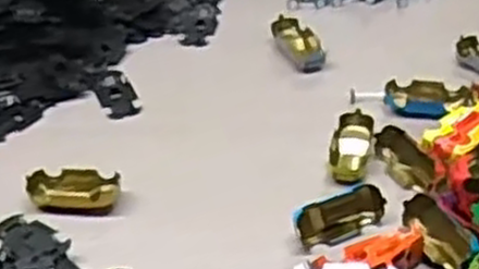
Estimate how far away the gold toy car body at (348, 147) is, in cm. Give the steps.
Opposite edges: (360, 109), (337, 183)
Physical size ≈ 5.6 cm
Apparent size = √((360 − 337)² + (183 − 109)²) = 77 px
Focal length ≈ 840 px
Distance from the camera = focal length × physical size / apparent size = 840 × 5.6 / 77 = 61.1 cm
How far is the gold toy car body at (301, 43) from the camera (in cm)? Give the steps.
Opposite edges: (275, 19), (321, 69)
Physical size ≈ 5.8 cm
Apparent size = √((321 − 275)² + (69 − 19)²) = 68 px
Distance from the camera = focal length × physical size / apparent size = 840 × 5.8 / 68 = 71.6 cm
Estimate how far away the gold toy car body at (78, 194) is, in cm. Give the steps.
Opposite edges: (24, 188), (121, 192)
Physical size ≈ 6.7 cm
Apparent size = √((121 − 24)² + (192 − 188)²) = 97 px
Distance from the camera = focal length × physical size / apparent size = 840 × 6.7 / 97 = 58.0 cm
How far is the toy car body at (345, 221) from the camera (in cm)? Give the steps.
Opposite edges: (296, 233), (385, 199)
Physical size ≈ 6.4 cm
Apparent size = √((385 − 296)² + (233 − 199)²) = 95 px
Distance from the camera = focal length × physical size / apparent size = 840 × 6.4 / 95 = 56.6 cm
